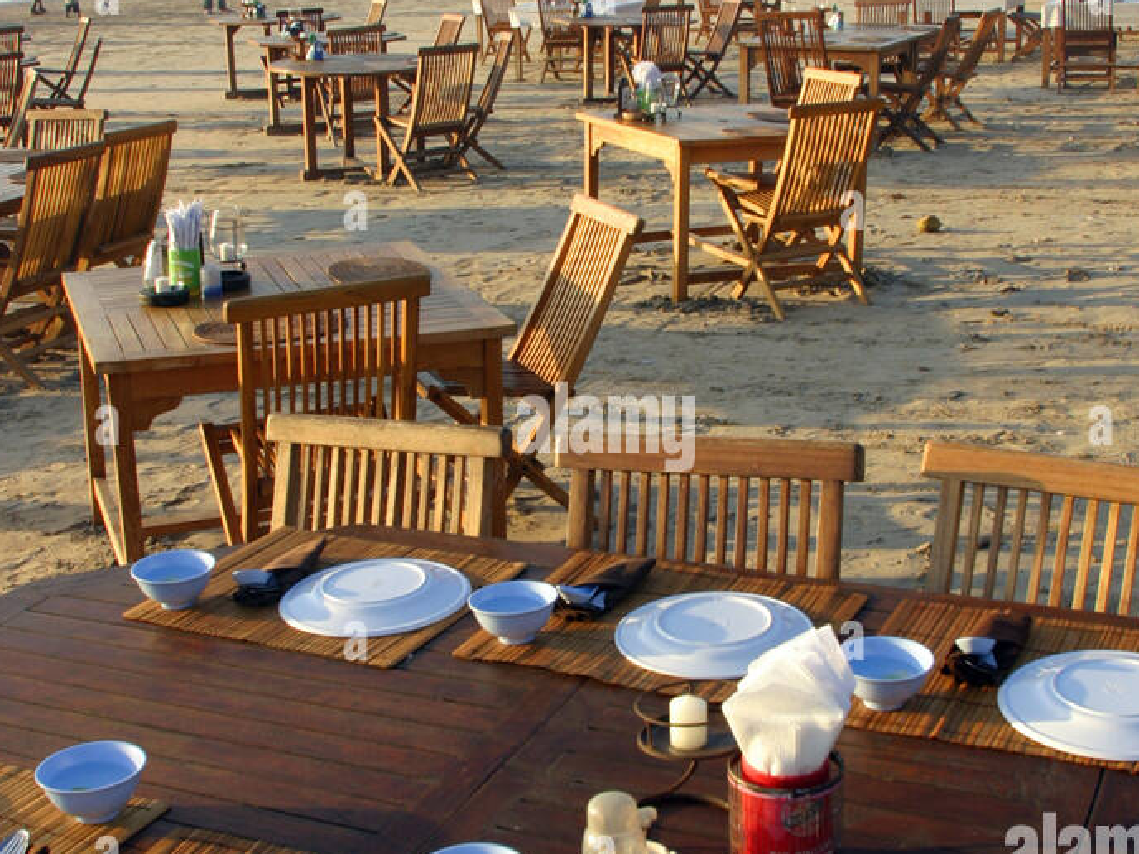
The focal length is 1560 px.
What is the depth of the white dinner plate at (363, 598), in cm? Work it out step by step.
Edges: (281, 598), (469, 598)
Real size ≈ 33.4 cm
Apparent size = 469 − 281 = 188 px
Depth = focal length × real size ÷ apparent size = 1560 × 33.4 ÷ 188 = 277.1 cm
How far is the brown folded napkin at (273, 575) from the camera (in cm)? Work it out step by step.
Edges: (233, 584), (325, 545)
Real size ≈ 18.6 cm
Apparent size = √((325 − 233)² + (584 − 545)²) = 100 px
Depth = focal length × real size ÷ apparent size = 1560 × 18.6 ÷ 100 = 290.2 cm
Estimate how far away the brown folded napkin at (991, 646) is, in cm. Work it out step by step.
Edges: (1023, 615), (959, 686)
Real size ≈ 15.2 cm
Apparent size = √((1023 − 959)² + (686 − 615)²) = 96 px
Depth = focal length × real size ÷ apparent size = 1560 × 15.2 ÷ 96 = 247.0 cm
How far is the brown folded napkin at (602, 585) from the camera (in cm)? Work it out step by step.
Edges: (551, 577), (648, 577)
Real size ≈ 17.3 cm
Apparent size = 648 − 551 = 97 px
Depth = focal length × real size ÷ apparent size = 1560 × 17.3 ÷ 97 = 278.2 cm
